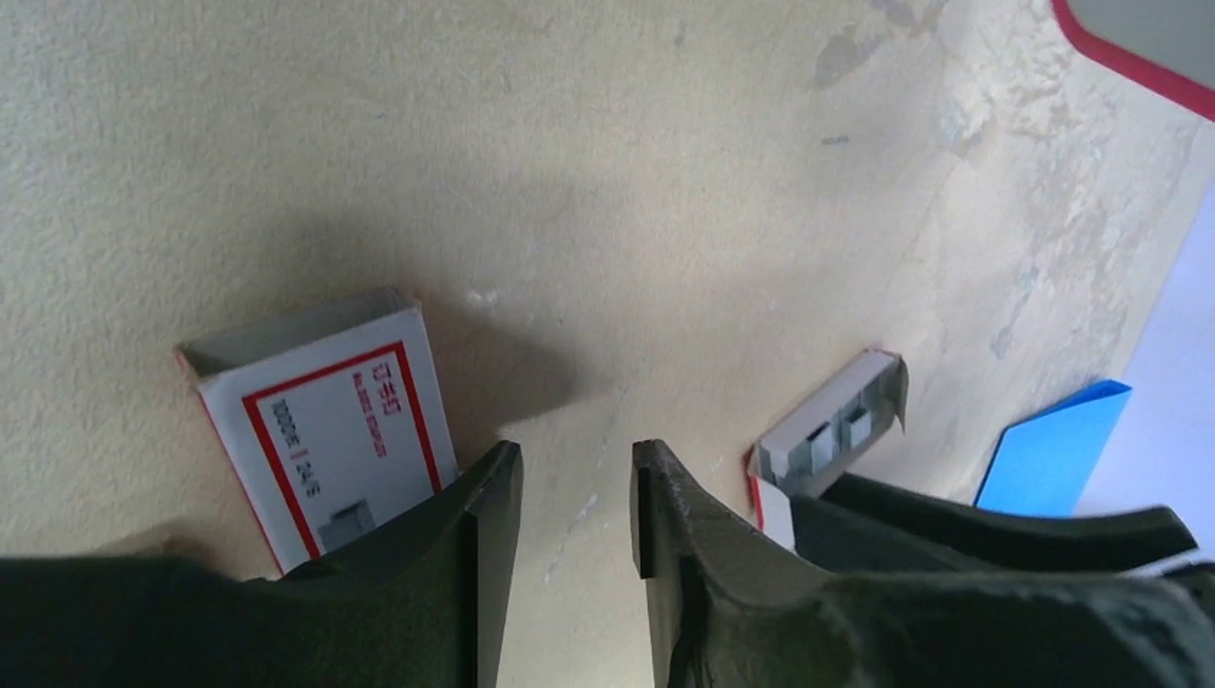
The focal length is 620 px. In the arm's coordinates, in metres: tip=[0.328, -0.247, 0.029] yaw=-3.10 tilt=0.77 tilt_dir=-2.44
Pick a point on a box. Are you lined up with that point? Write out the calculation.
Box: at (318, 386)
Spot straight below the gripper: (546, 425)
Gap right in the image ~ -0.055 m
Gap up in the image ~ 0.033 m
Image right, in the arm's axes = (cos(yaw), sin(yaw)) = (cos(-3.10), sin(-3.10)) = (-0.999, -0.042)
Image up, in the arm's axes = (-sin(yaw), cos(yaw)) = (0.042, -0.999)
Move = gap right * image right + gap up * image up = -0.055 * (-0.999, -0.042) + 0.033 * (0.042, -0.999) = (0.056, -0.031) m
New position = tip + move = (0.328, -0.247) + (0.056, -0.031) = (0.384, -0.278) m
Length of the move = sqrt(0.056**2 + (-0.031)**2) = 0.064 m
Lined up (within 0.02 m)? 0.064 >= 0.02, so no
